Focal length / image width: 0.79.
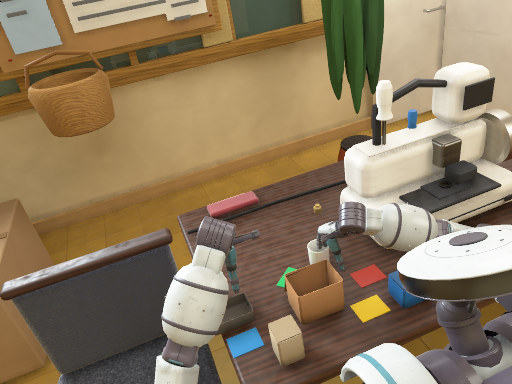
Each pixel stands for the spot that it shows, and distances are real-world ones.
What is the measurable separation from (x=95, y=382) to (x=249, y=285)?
70.1 centimetres

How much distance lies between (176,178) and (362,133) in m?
1.93

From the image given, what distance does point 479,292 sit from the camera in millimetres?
573

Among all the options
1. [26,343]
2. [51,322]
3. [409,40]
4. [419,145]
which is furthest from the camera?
[409,40]

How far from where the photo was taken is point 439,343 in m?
2.03

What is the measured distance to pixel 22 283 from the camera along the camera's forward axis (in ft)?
4.57

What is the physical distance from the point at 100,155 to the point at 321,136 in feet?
6.81

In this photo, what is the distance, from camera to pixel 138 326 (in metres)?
1.62

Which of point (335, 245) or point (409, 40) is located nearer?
point (335, 245)

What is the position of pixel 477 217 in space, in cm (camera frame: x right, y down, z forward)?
(89.8, 10.3, 166.1)

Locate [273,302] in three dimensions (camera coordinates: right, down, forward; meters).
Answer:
(0.062, 0.391, 1.447)

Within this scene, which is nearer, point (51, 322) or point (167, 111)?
point (51, 322)

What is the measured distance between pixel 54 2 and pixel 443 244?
286.8cm

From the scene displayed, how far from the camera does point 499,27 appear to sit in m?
3.40

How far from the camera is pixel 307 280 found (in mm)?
1419

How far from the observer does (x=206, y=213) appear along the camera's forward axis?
6.590 ft

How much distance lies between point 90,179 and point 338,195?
2.39 metres

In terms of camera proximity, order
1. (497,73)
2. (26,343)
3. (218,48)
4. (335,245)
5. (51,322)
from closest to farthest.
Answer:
1. (335,245)
2. (51,322)
3. (26,343)
4. (218,48)
5. (497,73)

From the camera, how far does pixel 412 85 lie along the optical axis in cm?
155.4

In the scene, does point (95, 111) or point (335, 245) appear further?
point (95, 111)

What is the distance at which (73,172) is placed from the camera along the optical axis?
11.274 ft

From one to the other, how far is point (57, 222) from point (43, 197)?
0.24 metres

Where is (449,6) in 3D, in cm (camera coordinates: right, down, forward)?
(180.0, -172.5, 380.9)
